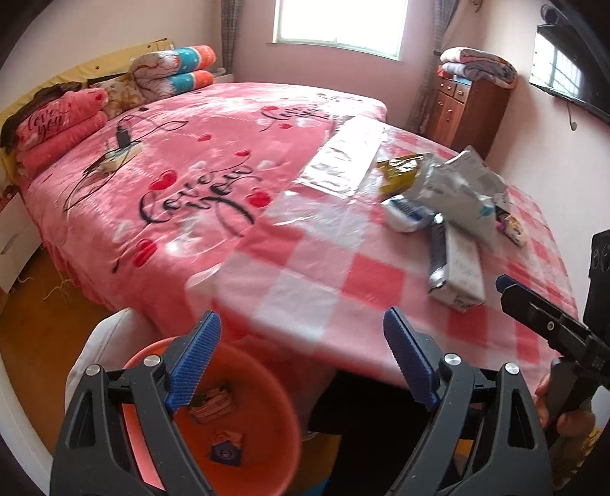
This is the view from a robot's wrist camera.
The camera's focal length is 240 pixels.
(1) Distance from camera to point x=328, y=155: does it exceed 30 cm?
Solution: Yes
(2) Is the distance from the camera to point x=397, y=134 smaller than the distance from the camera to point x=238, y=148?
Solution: Yes
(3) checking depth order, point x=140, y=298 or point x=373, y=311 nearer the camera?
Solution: Point x=373, y=311
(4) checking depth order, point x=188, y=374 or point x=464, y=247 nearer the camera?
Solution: Point x=188, y=374
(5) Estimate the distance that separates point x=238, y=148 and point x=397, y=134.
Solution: 42.4 cm
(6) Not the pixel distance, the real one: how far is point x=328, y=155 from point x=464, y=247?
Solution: 25.5 cm
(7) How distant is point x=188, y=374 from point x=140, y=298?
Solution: 32.5 cm
